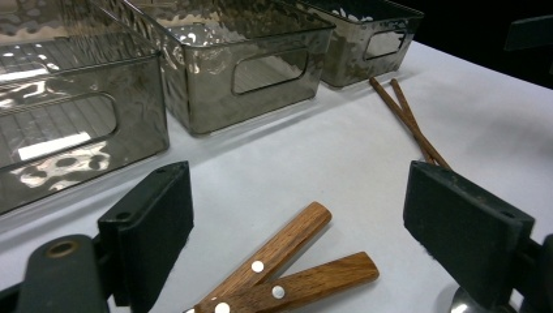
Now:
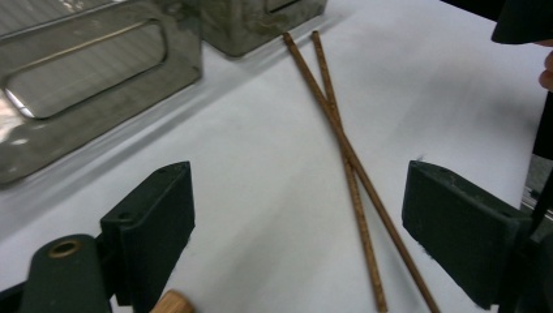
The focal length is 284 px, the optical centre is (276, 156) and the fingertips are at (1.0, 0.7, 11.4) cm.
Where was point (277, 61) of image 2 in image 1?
[366, 94]
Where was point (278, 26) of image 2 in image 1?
[366, 73]
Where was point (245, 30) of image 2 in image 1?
[346, 71]
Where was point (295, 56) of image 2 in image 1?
[380, 92]
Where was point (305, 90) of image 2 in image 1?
[390, 113]
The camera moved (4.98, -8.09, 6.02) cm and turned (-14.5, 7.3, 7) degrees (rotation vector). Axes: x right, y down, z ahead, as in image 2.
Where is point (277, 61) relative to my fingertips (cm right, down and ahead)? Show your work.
In image 1: (366, 94)
Lens distortion: small
With the camera's turn undone = (366, 94) rotated by (14.5, -7.3, -7) degrees = (321, 7)
Shift in y = 7 - 61 = -54 px
Pixels from centre = 7 - 156 = -149 px
Depth = (focal length * move down - pixels from centre * move ahead) / shift = (284 * (-8.09) - (-149) * 6.02) / (-54) = (-2297.56 - (-896.98)) / (-54) = -1400.58 / (-54) = 25.9 cm
Right of the camera = (x - centre x) * depth / focal length = (277 - 276) * 25.9 / 284 = 0.1 cm
Down from the camera = (y - centre y) * depth / focal length = (61 - 156) * 25.9 / 284 = -8.7 cm
From the fingertips = (right, down, depth) - fingertips = (0.1, -8.7, 25.9) - (1.0, 0.7, 11.4) = (-0.9, -9.4, 14.5) cm
Is that point where the fingertips would close? no
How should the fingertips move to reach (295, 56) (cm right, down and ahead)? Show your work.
In image 1: (380, 92)
Lens distortion: small
With the camera's turn undone = (380, 92) rotated by (14.5, -7.3, -7) degrees = (335, 3)
Shift in y = 3 - 56 = -53 px
Pixels from centre = 3 - 156 = -153 px
Depth = (focal length * move down - pixels from centre * move ahead) / shift = (284 * (-8.09) - (-153) * 6.02) / (-53) = (-2297.56 - (-921.06)) / (-53) = -1376.5 / (-53) = 26.0 cm
Right of the camera = (x - centre x) * depth / focal length = (295 - 276) * 26.0 / 284 = 1.7 cm
Down from the camera = (y - centre y) * depth / focal length = (56 - 156) * 26.0 / 284 = -9.2 cm
From the fingertips = (right, down, depth) - fingertips = (1.7, -9.2, 26.0) - (1.0, 0.7, 11.4) = (0.7, -9.9, 14.6) cm
Is that point where the fingertips would close? no
